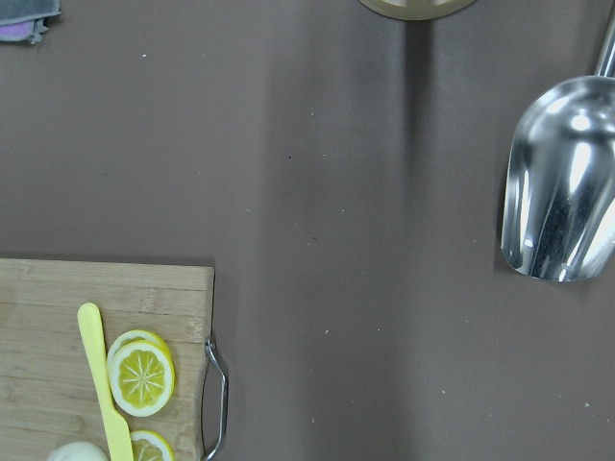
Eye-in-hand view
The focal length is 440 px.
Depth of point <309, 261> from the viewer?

The camera is 38.7 centimetres from point <309, 261>.

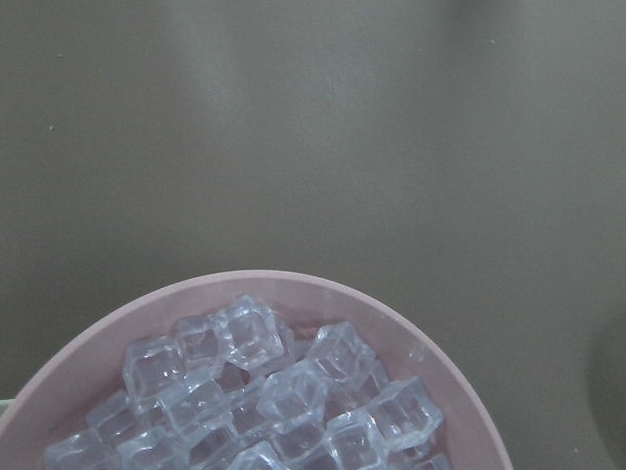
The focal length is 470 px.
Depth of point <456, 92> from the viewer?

The camera is 38.6 centimetres from point <456, 92>.

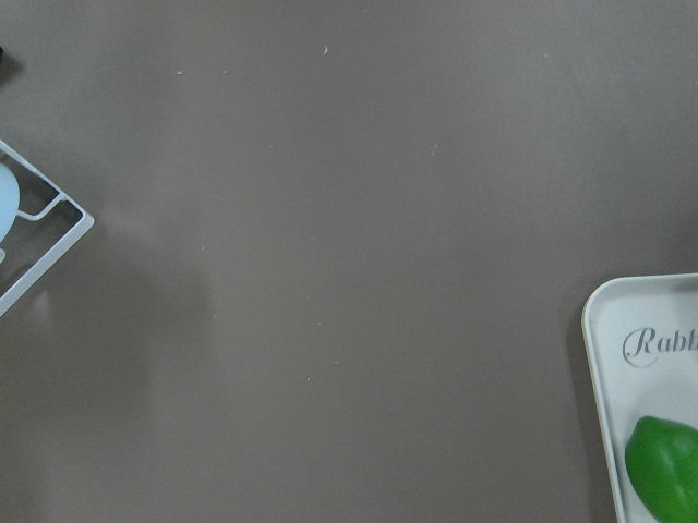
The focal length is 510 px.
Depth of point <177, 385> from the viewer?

The camera is 34.1 centimetres from point <177, 385>.

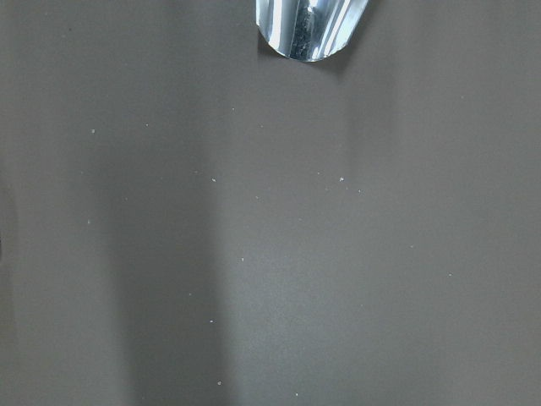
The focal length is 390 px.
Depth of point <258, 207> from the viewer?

The camera is 32.2 centimetres from point <258, 207>.

